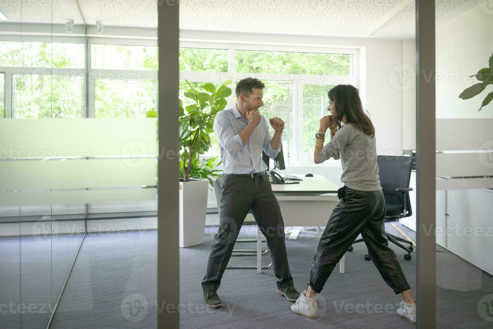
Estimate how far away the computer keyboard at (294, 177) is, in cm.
381.4
